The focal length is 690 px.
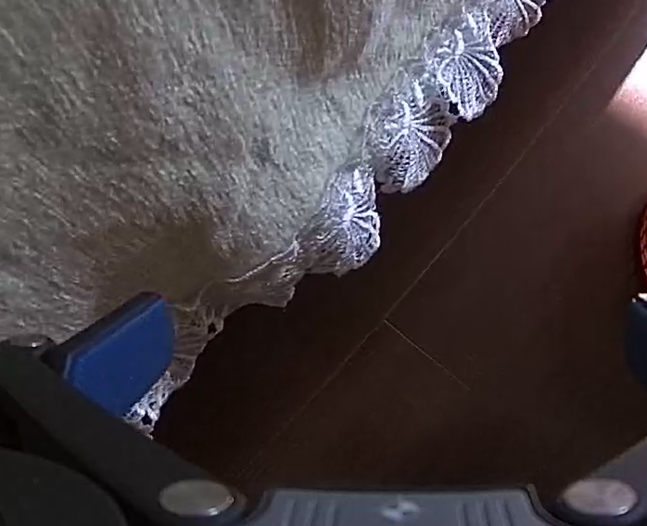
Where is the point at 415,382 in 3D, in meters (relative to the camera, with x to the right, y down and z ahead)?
(0.055, 0.074, 0.420)

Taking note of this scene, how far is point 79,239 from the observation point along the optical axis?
0.572 ft

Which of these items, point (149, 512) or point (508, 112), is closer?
point (149, 512)

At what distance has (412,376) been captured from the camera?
0.42 meters

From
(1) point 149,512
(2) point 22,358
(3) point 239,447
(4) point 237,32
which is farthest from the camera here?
(3) point 239,447

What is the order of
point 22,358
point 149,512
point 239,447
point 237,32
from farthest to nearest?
point 239,447 > point 237,32 > point 22,358 > point 149,512

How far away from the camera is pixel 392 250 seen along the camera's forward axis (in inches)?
17.41

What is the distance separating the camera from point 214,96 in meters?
0.18

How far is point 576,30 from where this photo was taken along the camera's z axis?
48.4 centimetres

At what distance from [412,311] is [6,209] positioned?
12.43 inches

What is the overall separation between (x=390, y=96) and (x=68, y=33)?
0.519 feet

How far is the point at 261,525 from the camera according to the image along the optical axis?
6.4 cm

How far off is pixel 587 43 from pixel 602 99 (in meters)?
0.05

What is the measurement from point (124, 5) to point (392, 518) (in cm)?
11.6

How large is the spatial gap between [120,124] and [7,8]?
45 mm

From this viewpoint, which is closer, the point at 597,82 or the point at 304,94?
the point at 304,94

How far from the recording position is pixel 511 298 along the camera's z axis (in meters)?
0.43

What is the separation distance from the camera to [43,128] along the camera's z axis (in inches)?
5.54

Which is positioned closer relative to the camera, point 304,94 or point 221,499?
point 221,499

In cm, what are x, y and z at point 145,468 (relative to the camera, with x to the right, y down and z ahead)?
(-2.0, 2.3, 7.4)

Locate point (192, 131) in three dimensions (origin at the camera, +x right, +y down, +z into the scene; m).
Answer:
(-0.035, -0.034, 0.178)

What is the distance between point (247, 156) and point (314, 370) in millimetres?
240

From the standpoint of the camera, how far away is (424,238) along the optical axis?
444 millimetres
